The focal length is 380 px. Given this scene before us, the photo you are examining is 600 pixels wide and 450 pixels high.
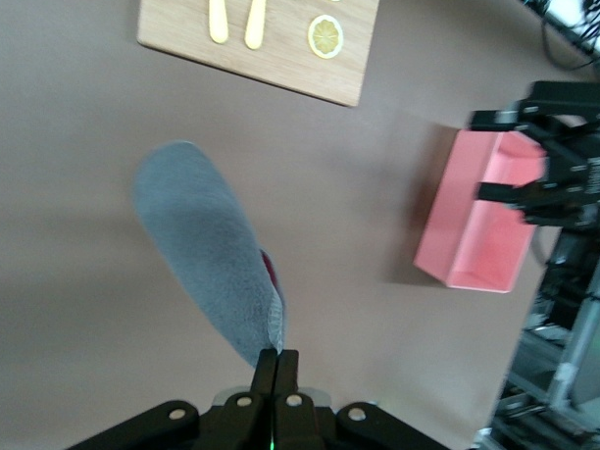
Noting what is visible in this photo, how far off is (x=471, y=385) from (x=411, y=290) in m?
0.507

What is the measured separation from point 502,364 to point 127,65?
129.6 centimetres

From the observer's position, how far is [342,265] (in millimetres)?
721

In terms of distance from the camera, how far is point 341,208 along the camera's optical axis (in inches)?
26.90

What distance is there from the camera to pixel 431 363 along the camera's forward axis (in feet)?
3.208

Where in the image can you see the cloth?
(209,248)

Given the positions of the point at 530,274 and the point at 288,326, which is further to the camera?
the point at 530,274

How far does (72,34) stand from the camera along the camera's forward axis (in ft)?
1.381

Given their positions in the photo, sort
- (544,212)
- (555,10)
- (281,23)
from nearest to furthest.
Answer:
1. (544,212)
2. (281,23)
3. (555,10)

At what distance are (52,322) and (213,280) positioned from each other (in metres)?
0.408

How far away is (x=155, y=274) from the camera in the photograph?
1.770 feet

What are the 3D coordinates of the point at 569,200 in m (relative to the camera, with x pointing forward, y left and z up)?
(0.376, -0.270, 0.025)

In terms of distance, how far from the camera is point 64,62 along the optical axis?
424 mm

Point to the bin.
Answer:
(475, 225)

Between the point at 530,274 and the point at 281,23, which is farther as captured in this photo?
the point at 530,274

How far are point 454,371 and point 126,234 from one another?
0.943 meters

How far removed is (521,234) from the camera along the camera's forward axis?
0.869m

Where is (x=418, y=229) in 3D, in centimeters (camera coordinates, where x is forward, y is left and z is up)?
(80.7, -25.2, -1.0)

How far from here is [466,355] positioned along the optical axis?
3.470 ft
